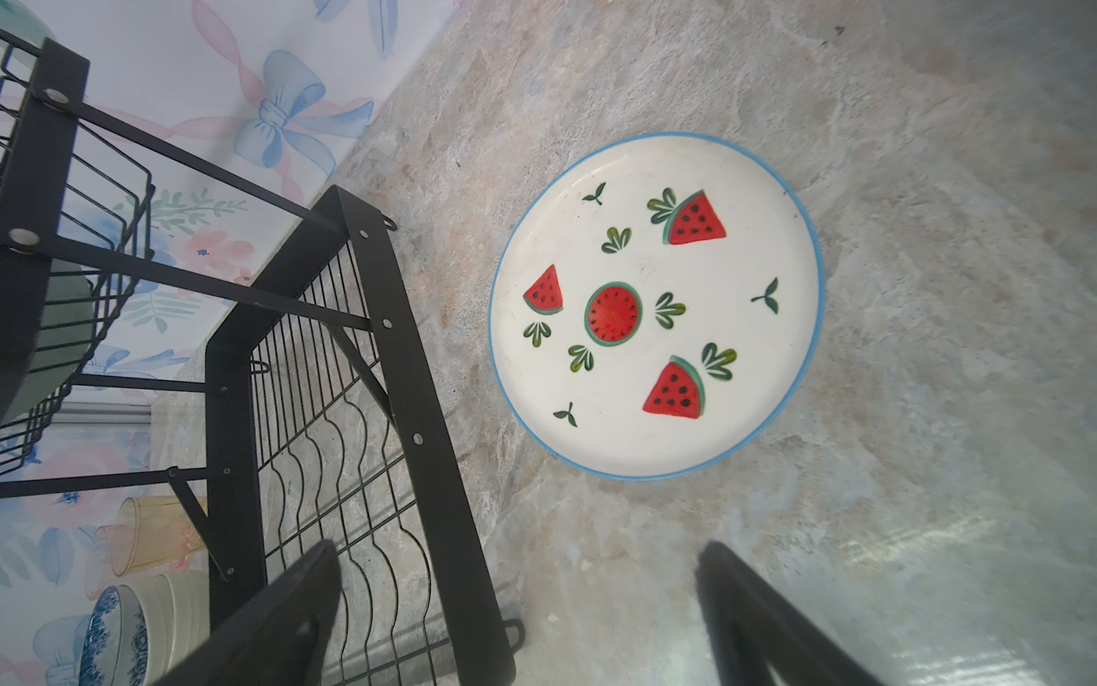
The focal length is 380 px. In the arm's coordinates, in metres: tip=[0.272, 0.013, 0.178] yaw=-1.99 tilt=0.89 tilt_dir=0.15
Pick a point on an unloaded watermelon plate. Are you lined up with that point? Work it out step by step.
Unloaded watermelon plate: at (652, 302)
Spot straight below the gripper: (667, 492)
Gap right in the image ≈ 0.003 m
Gap up in the image ≈ 0.109 m
Image right, in the arm's axes = (cos(yaw), sin(yaw)) = (cos(-1.99), sin(-1.99)) = (-0.407, -0.913)
Image up, in the arm's axes = (-sin(yaw), cos(yaw)) = (0.913, -0.407)
Move = gap right × image right + gap up × image up = 0.003 × (-0.407, -0.913) + 0.109 × (0.913, -0.407) = (0.098, -0.047) m
Target = tip + move = (0.272, 0.013) + (0.098, -0.047) = (0.370, -0.034) m
Distance to move = √(0.098² + (-0.047)²) = 0.109 m
Lined up (within 0.02 m)? 0.109 ≥ 0.02, so no
